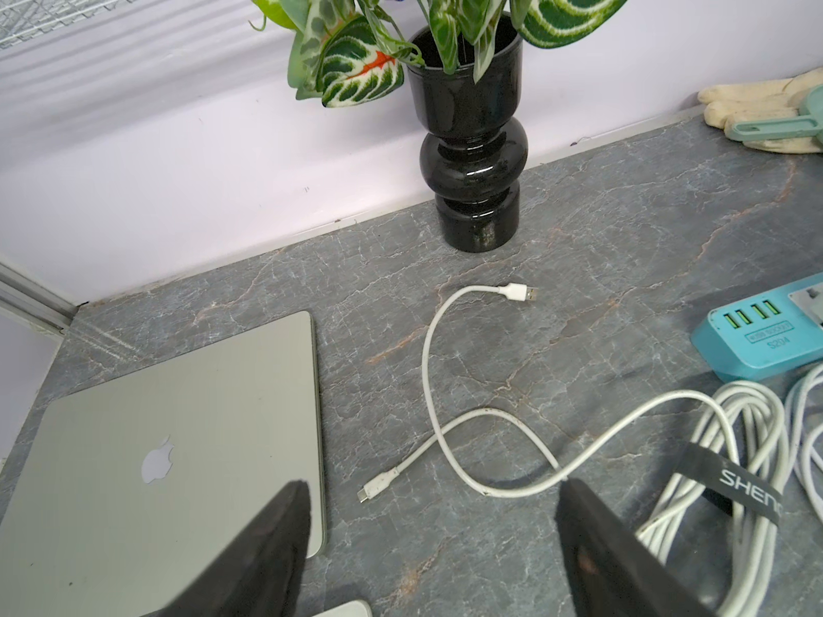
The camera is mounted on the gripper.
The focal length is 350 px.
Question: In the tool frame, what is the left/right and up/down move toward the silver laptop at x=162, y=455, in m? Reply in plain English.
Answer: The sideways and vertical offset from the gripper's axis to the silver laptop at x=162, y=455 is 0.241 metres left and 0.173 metres down.

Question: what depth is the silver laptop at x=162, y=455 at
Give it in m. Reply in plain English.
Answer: In this image, the depth of the silver laptop at x=162, y=455 is roughly 0.319 metres.

